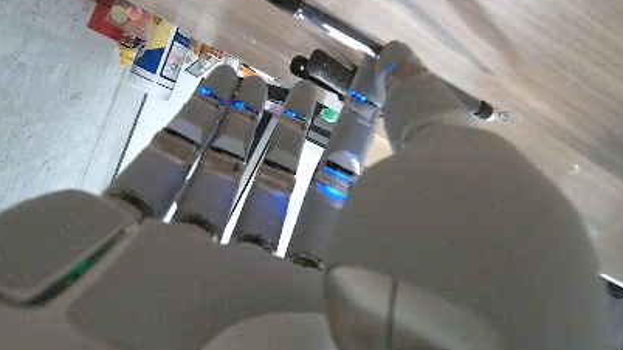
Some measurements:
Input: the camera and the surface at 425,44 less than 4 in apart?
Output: No
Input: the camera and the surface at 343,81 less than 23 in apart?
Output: Yes
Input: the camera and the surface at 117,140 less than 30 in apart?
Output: No
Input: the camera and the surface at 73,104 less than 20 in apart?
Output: No
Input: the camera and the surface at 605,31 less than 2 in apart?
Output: No
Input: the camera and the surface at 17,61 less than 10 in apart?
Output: No
